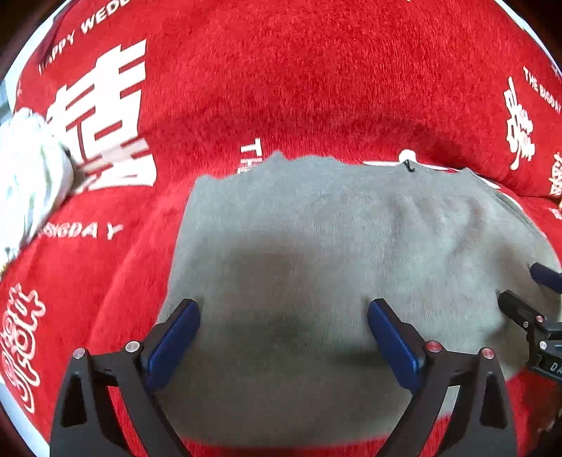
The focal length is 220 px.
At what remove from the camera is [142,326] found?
0.436ft

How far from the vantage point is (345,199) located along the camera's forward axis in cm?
18.7

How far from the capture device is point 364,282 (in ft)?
0.411

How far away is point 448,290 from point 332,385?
3.84 inches

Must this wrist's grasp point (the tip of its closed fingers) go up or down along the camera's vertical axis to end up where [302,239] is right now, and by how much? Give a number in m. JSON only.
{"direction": "up", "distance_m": 0.035}

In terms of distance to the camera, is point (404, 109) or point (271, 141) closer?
point (404, 109)

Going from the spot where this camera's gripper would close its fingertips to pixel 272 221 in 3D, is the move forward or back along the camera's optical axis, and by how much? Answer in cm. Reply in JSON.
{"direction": "forward", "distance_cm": 3.6}

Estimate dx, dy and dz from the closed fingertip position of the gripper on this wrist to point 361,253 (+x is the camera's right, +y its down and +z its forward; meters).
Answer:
(0.054, -0.025, 0.011)

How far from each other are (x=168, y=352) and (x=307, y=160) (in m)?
0.235

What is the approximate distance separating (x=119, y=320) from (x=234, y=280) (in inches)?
4.79

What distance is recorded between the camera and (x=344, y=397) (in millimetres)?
81

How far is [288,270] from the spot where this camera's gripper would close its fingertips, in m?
0.017

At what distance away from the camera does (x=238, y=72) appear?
21.7cm

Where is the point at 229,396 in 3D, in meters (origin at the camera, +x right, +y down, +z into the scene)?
(-0.026, 0.078, 0.085)

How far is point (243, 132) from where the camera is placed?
0.288m

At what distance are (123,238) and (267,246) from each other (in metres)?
0.216

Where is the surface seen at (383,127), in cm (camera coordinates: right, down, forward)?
(14.5, -16.3, 25.8)

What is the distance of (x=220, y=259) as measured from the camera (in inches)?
5.60

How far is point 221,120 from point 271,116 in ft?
0.235

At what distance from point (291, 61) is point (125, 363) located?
1.035ft

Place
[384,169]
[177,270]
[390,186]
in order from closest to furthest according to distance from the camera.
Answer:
[177,270] → [390,186] → [384,169]

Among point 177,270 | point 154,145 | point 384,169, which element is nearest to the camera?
point 177,270

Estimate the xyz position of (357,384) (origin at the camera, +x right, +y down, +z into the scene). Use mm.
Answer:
(36, 71, 85)

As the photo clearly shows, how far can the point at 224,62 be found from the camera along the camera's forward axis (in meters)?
0.210

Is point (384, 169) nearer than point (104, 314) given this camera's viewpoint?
No

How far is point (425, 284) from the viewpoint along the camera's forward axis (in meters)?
0.118

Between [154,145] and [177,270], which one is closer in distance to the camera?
[177,270]
